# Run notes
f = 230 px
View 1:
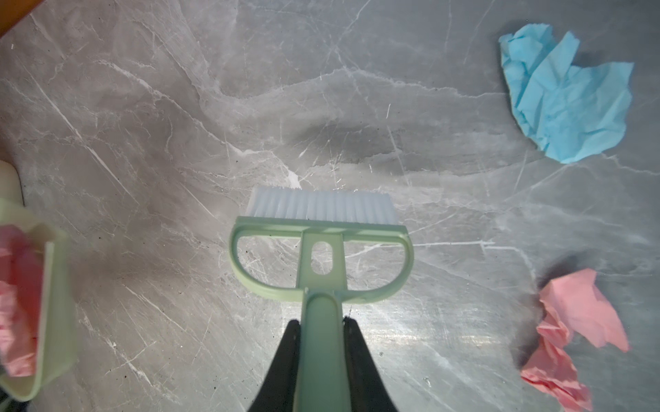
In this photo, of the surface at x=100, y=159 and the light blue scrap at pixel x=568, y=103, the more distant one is the surface at x=100, y=159.
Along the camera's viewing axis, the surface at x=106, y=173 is 33 cm out.
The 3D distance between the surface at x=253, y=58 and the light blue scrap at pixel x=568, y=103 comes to 26 cm.
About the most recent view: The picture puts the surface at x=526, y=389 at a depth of 17 cm.
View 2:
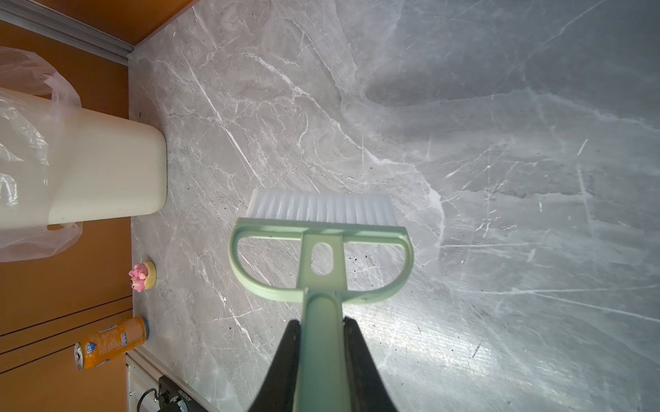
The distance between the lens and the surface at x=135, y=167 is 45 cm.
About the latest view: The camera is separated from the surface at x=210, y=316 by 43 cm.
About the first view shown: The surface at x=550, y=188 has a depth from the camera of 16 cm.
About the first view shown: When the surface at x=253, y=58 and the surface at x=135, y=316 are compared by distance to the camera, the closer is the surface at x=253, y=58.
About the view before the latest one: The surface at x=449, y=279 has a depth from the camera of 19 cm.
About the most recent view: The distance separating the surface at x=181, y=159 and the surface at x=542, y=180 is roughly 54 cm.
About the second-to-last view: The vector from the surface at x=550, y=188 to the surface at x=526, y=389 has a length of 14 cm.
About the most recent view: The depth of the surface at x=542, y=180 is 18 cm.
